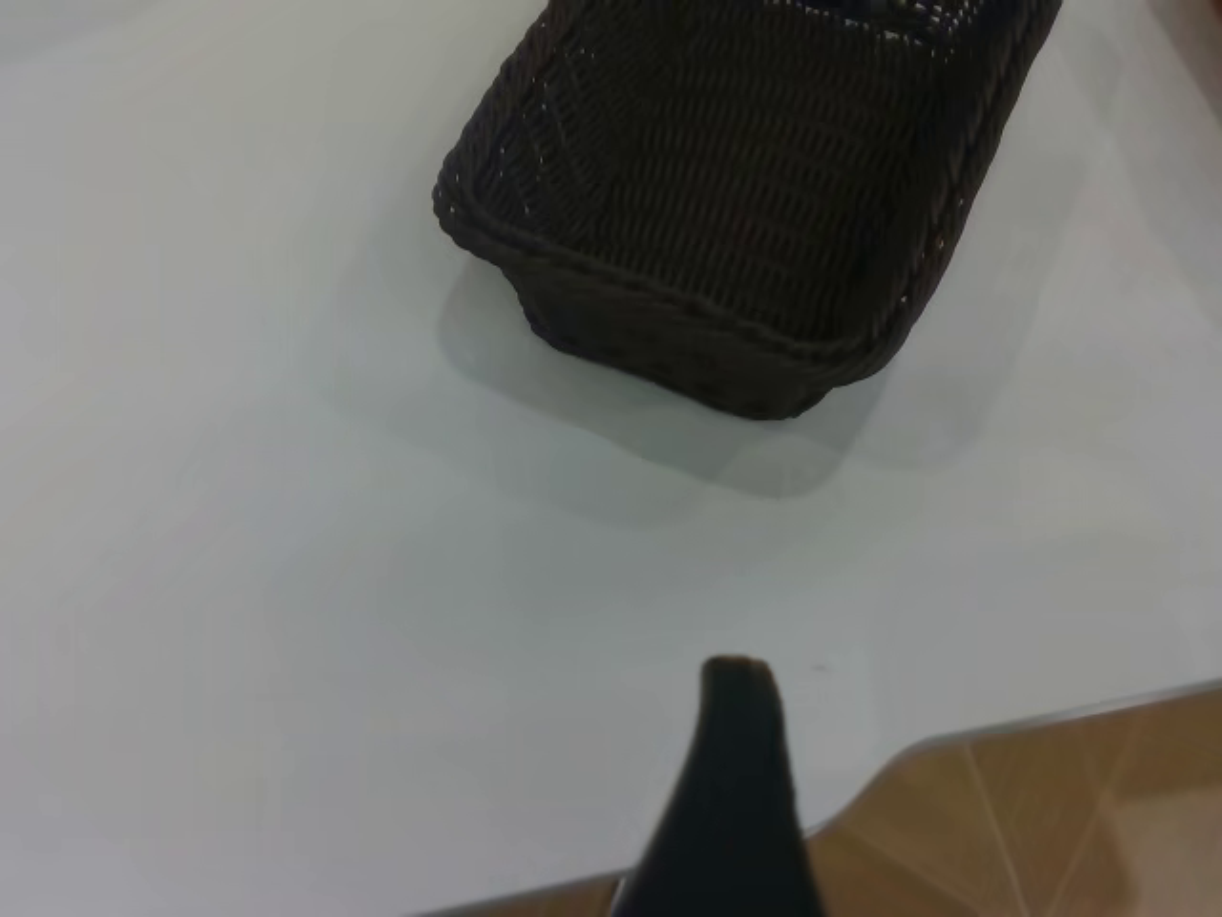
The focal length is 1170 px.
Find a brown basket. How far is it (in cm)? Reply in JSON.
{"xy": [718, 191], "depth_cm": 58.9}
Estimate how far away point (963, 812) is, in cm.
134.6
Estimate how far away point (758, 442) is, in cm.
53.4
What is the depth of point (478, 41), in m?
0.65
